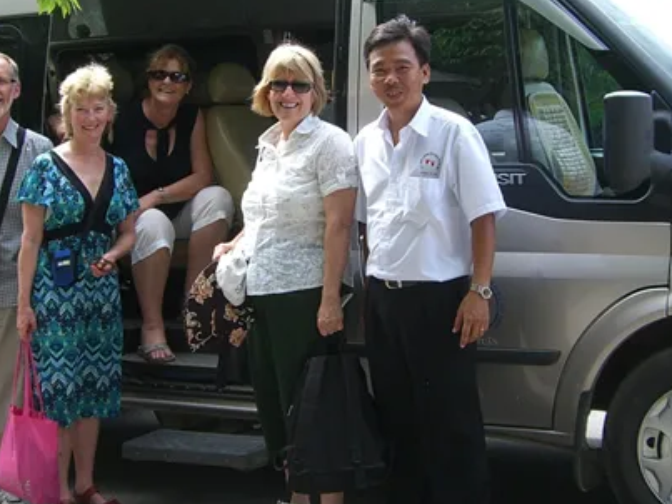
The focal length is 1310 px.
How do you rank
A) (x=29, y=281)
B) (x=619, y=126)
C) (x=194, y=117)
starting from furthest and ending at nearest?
(x=194, y=117) → (x=29, y=281) → (x=619, y=126)

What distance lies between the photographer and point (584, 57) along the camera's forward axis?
5155 millimetres

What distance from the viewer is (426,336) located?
482 centimetres

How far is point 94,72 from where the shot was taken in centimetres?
572

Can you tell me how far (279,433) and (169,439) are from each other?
0.72 meters

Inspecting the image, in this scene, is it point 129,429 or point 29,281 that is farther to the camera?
point 129,429

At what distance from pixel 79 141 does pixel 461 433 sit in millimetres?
2163

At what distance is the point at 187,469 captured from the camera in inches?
274

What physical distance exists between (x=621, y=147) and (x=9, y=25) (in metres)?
3.41

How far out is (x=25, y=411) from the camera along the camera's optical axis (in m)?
5.71

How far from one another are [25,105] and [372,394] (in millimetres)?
2644

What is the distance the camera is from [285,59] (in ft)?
17.1

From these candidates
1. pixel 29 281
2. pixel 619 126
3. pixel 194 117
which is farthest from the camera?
pixel 194 117

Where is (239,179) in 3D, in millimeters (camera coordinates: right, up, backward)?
(-523, 394, -7110)

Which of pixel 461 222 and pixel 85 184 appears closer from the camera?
pixel 461 222

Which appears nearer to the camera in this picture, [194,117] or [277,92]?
[277,92]

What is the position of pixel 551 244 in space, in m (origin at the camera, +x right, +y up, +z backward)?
(0.85, 0.03, -5.15)

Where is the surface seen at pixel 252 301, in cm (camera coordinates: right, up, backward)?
(-34, -20, -532)

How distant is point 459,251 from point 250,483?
2326mm

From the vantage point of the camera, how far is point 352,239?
18.2 feet

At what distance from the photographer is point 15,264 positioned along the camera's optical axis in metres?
5.92

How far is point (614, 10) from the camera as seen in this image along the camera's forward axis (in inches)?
205

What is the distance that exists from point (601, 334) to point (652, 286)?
278 millimetres
